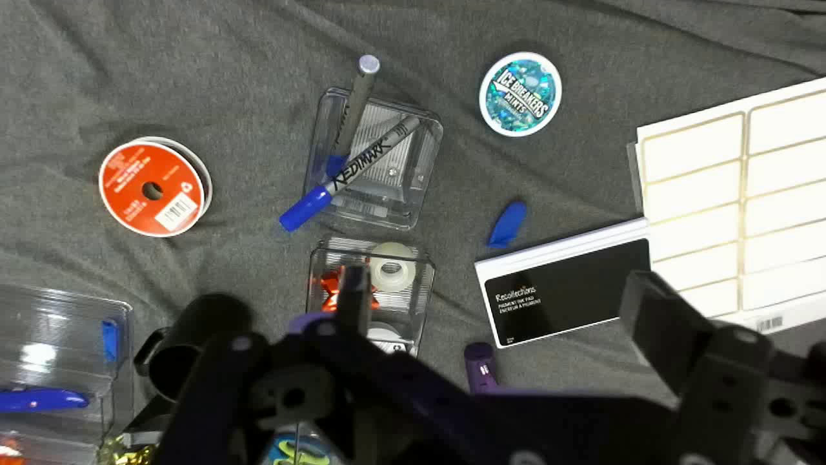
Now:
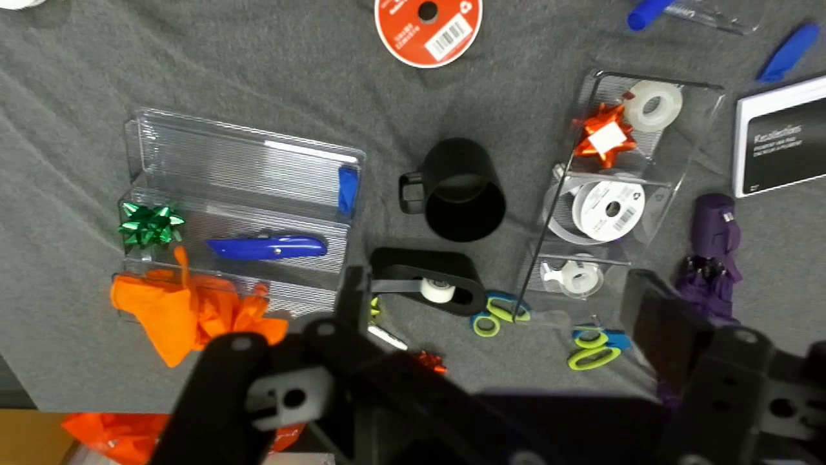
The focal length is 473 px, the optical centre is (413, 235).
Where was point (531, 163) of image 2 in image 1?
[296, 314]
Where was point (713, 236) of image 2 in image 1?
[479, 386]
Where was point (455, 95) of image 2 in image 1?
[207, 256]
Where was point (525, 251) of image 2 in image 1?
hidden
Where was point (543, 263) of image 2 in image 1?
hidden
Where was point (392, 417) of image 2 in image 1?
on the gripper
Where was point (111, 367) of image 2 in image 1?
out of view
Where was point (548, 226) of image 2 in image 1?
hidden
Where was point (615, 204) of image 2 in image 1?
hidden
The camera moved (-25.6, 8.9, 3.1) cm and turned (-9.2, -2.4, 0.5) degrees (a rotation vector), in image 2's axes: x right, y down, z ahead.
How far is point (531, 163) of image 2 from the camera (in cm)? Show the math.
Match in image 1: (296, 314)
Lens distortion: small
Corrected for the turn = (296, 314) rotated by (9.2, 2.4, -0.5) degrees = (319, 238)
Shift in x = 319 - 531 = -212 px
Pixels from centre = 319 - 413 = -94 px
Depth = (focal length * move right - pixels from centre * move ahead) / shift = (473 * (-25.6) - (-94) * 3.1) / (-212) = (-12108.8 - (-291.4)) / (-212) = -11817.4 / (-212) = 55.7 cm
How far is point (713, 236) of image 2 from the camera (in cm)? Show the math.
Match in image 1: (479, 386)
Lens distortion: small
Corrected for the turn = (479, 386) rotated by (9.2, 2.4, -0.5) degrees = (498, 306)
Shift in x = 498 - 713 = -215 px
Pixels from centre = 498 - 413 = 85 px
Depth = (focal length * move right - pixels from centre * move ahead) / shift = (473 * (-25.6) - 85 * 3.1) / (-215) = (-12108.8 - 263.5) / (-215) = -12372.3 / (-215) = 57.5 cm
